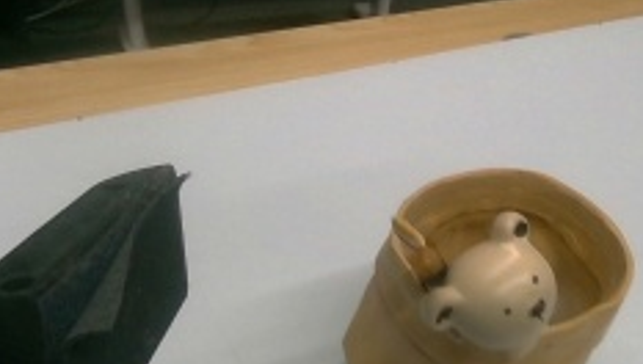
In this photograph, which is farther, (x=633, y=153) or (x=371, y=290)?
(x=633, y=153)

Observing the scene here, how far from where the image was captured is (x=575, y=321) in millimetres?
158

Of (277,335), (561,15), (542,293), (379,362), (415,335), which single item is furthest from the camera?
(561,15)

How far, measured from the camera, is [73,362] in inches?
2.65

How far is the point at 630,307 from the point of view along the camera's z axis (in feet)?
0.850

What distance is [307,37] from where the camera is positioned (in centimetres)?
46.0

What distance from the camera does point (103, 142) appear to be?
320mm

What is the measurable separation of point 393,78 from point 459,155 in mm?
83

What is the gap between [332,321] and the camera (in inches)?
9.74

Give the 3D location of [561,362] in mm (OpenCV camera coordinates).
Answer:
(68, 51, 165)

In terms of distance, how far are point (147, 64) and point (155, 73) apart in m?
0.012

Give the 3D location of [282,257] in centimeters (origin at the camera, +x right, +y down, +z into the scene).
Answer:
(-1.7, 3.4, 27.0)

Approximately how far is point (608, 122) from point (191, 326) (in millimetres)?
283

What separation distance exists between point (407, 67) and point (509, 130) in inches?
3.38

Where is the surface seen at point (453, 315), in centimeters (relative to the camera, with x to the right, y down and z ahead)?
(3.2, 3.2, 14.0)

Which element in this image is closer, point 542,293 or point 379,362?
point 542,293

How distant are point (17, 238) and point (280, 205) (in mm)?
114

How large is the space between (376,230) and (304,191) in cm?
4.3

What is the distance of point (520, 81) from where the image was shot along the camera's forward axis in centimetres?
39.8

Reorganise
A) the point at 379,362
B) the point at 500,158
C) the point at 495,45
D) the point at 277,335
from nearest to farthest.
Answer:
the point at 379,362 < the point at 277,335 < the point at 500,158 < the point at 495,45

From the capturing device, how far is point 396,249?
17.2 centimetres

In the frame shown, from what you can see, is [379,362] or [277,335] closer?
[379,362]

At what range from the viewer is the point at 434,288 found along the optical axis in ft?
0.470
